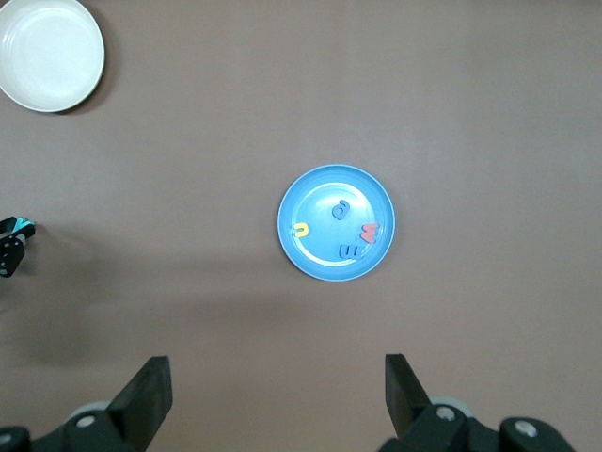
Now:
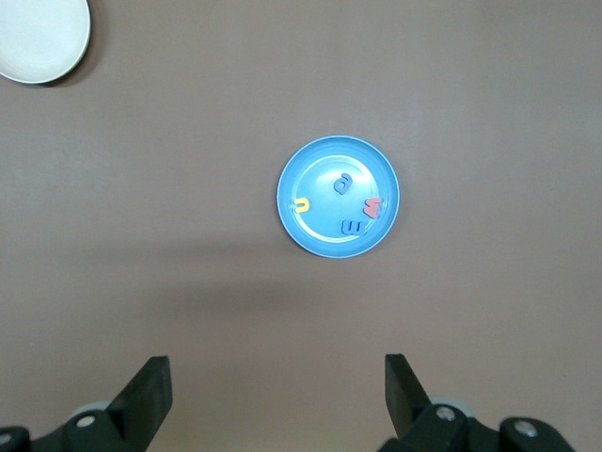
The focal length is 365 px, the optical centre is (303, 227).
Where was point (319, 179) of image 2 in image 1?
[318, 205]
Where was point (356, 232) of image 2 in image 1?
[354, 256]
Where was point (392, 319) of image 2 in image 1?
[388, 341]
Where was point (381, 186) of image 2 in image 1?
[377, 212]
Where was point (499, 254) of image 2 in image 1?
[491, 279]
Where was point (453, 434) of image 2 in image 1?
on the gripper
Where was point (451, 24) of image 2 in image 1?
[443, 62]
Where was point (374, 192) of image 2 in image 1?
[371, 218]
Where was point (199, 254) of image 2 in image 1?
[201, 276]
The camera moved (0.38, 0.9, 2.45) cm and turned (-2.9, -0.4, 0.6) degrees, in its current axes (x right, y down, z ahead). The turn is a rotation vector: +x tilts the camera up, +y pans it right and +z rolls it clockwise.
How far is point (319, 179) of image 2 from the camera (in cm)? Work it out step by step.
In image 1: (318, 205)
Lens distortion: small
Corrected for the turn = (318, 205) rotated by (2.9, 0.4, -0.6) degrees = (320, 186)
Disparity in y = 186 - 179 = 7 px, too small to triangulate
Estimated depth ~ 60.2 cm
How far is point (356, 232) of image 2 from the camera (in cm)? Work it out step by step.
In image 1: (354, 256)
Lens distortion: small
Corrected for the turn = (354, 256) rotated by (2.9, 0.4, -0.6) degrees = (357, 237)
Disparity in y = 237 - 232 = 5 px, too small to triangulate
Estimated depth ~ 60.8 cm
